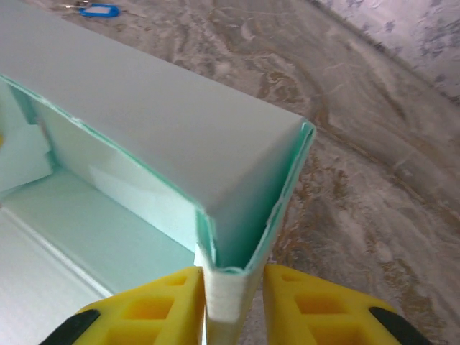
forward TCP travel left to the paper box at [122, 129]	0.9cm.
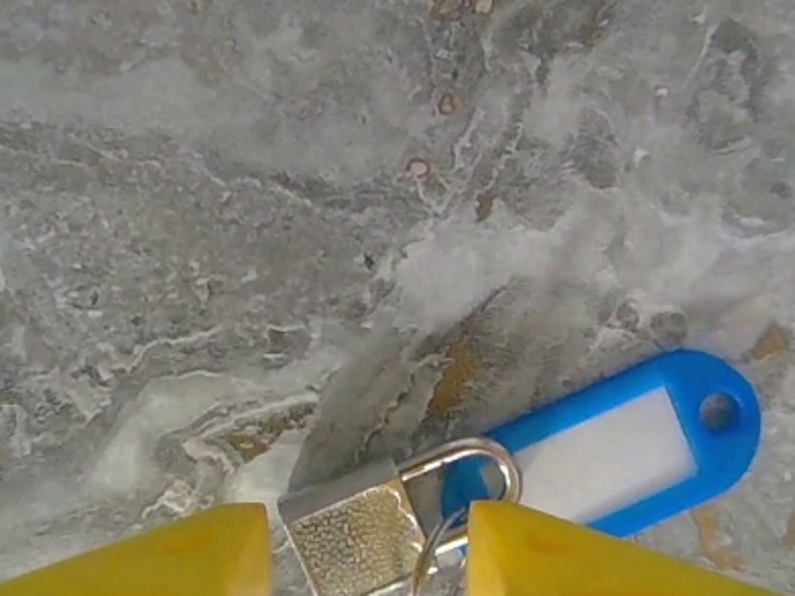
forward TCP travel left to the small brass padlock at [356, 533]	1.7cm.
